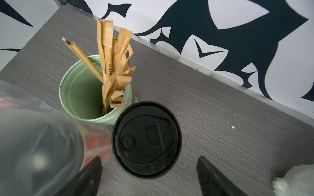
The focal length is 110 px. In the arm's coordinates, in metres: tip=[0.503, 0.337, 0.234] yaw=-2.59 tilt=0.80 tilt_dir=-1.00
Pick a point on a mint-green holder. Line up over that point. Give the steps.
Mint-green holder: at (76, 95)
Going straight down, the gripper lands at: (152, 157)
Offset right in the image ≈ -0.139 m
Offset up in the image ≈ 0.088 m
Image right, in the arm's axes = (cos(yaw), sin(yaw)) = (cos(-2.59), sin(-2.59)) = (-0.852, -0.524)
Image up, in the arm's axes = (-sin(yaw), cos(yaw)) = (0.524, -0.852)
Move = offset right * image right + offset up * image up = -0.139 * (-0.852, -0.524) + 0.088 * (0.524, -0.852) = (0.165, -0.002) m
Goal = tip + move = (0.503, 0.337) + (0.165, -0.002) = (0.668, 0.335) m
Distance to move = sqrt(0.165^2 + (-0.002)^2) = 0.165 m
Lined up before the move (within 0.02 m)? 0.165 >= 0.02, so no
